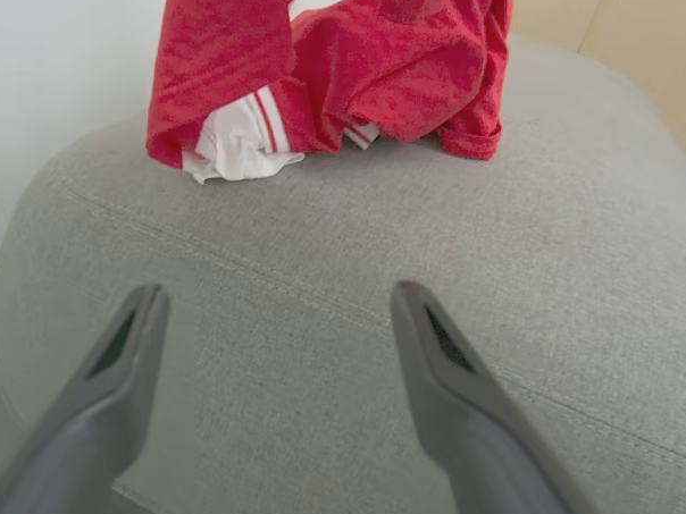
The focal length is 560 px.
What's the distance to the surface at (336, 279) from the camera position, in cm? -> Around 32.3 centimeters.
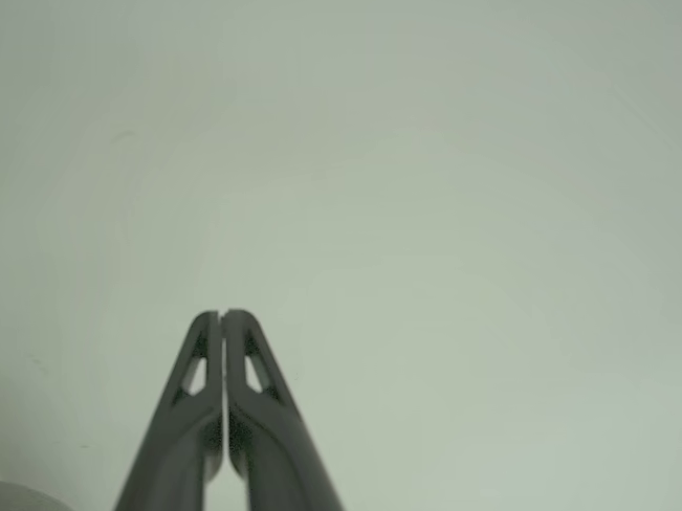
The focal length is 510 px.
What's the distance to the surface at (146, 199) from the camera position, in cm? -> Around 62.2 centimeters.
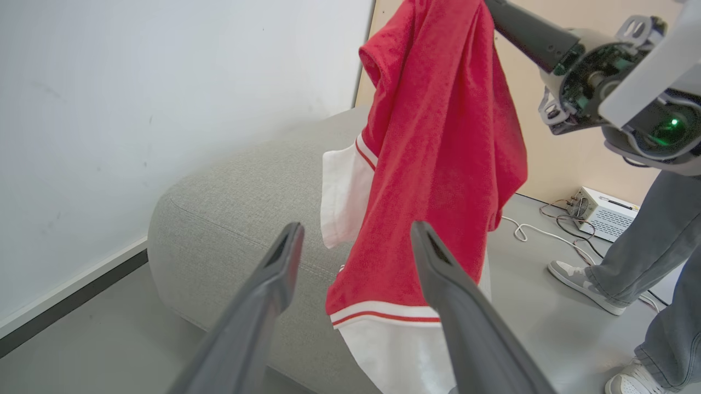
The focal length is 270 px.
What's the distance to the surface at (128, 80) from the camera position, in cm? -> Around 49.7 centimeters.
